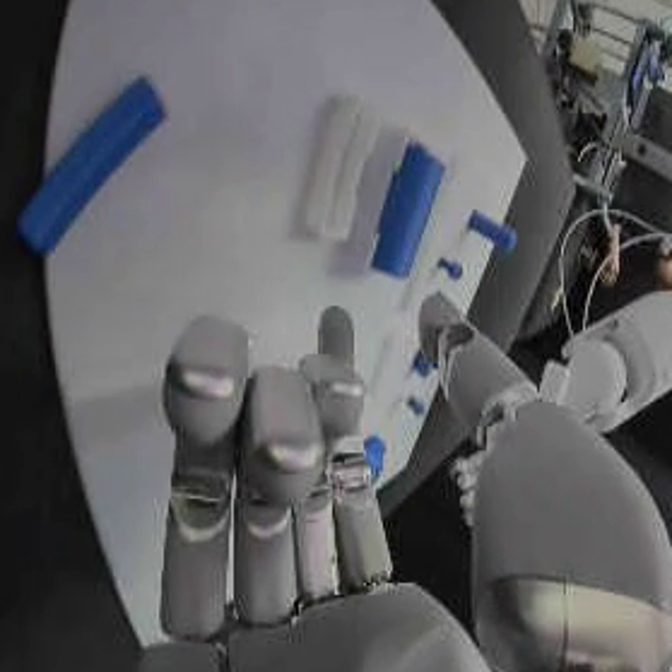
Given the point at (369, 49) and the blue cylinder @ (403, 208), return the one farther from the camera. The blue cylinder @ (403, 208)
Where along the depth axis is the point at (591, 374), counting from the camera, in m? 0.306 m
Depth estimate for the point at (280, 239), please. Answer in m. 0.158 m
